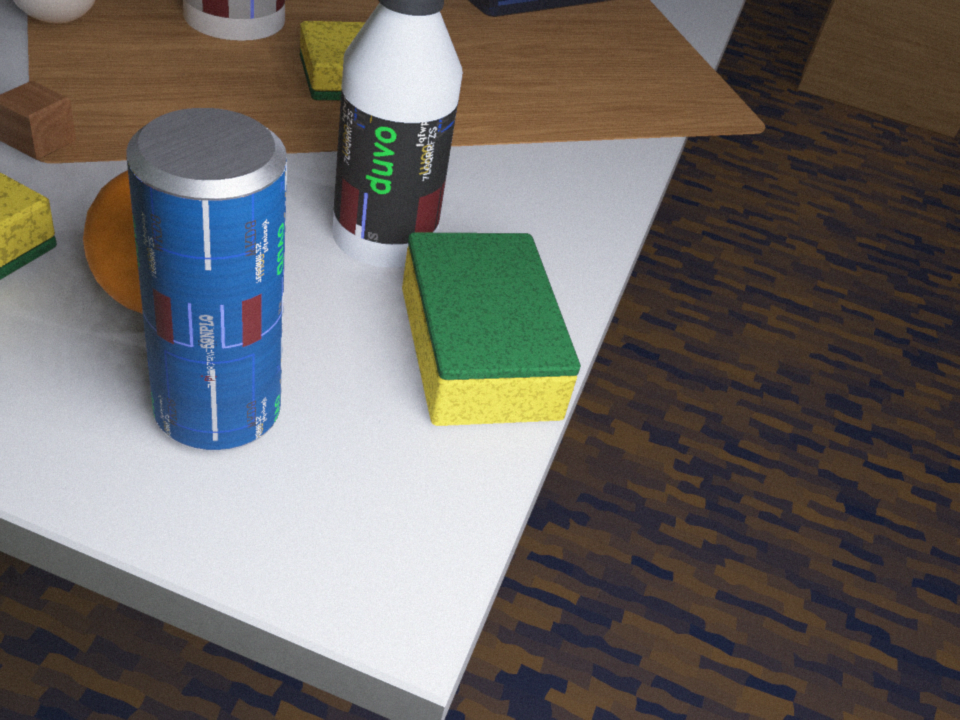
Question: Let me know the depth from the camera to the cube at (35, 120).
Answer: about 20.4 in

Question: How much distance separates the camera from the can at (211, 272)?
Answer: about 13.5 in

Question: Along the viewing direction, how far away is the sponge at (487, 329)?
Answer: about 17.3 in

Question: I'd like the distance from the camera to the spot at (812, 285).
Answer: about 67.7 in

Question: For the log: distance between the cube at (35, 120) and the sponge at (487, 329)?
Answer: about 10.7 in

